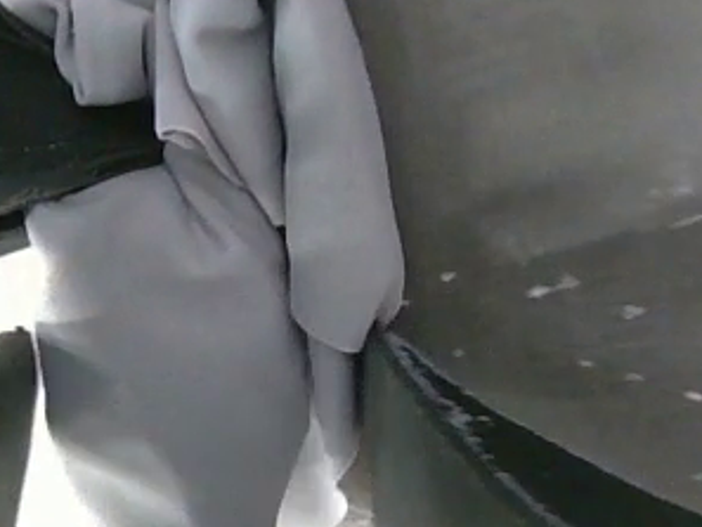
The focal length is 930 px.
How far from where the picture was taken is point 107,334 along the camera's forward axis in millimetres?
131

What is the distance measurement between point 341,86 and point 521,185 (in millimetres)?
27

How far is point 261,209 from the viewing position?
13.7cm

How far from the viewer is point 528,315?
5.27 inches

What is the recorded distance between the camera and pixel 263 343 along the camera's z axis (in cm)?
13.7

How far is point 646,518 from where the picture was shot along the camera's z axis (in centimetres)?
8.1

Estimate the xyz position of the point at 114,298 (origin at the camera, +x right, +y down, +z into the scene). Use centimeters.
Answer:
(-3.4, 0.5, 13.1)

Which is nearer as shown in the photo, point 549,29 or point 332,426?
point 549,29

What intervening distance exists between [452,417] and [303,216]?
0.039 m

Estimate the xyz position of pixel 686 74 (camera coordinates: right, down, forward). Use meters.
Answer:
(0.037, -0.021, 0.108)

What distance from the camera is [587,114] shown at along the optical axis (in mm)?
116

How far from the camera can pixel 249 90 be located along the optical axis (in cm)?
13.0

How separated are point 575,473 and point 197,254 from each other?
0.209 ft

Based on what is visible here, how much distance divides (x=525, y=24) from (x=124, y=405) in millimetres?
76

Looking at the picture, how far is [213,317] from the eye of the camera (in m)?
0.135

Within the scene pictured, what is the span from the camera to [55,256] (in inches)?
5.10

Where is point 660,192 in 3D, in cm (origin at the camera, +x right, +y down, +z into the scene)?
(3.6, -0.9, 11.5)

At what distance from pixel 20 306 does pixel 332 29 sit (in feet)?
0.444

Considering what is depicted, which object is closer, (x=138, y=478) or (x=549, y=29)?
(x=549, y=29)

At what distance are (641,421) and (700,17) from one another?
2.13 inches
